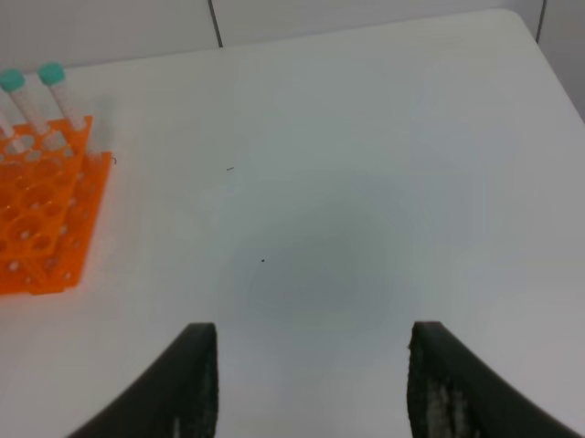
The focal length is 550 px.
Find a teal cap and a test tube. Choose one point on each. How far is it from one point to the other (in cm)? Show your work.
Teal cap: at (51, 73), depth: about 48.1 cm
Test tube: at (39, 120), depth: about 51.4 cm
Offset in the image plane: about 4.3 cm
Depth offset = 51.4 - 48.1 = 3.3 cm
Distance = sqrt(offset in the image plane^2 + depth offset^2) = sqrt(4.3^2 + 3.3^2) = 5.4 cm
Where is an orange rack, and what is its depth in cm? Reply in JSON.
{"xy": [51, 189], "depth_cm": 47.7}
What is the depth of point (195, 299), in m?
0.446
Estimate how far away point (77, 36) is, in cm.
66.9
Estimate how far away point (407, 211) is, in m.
0.478
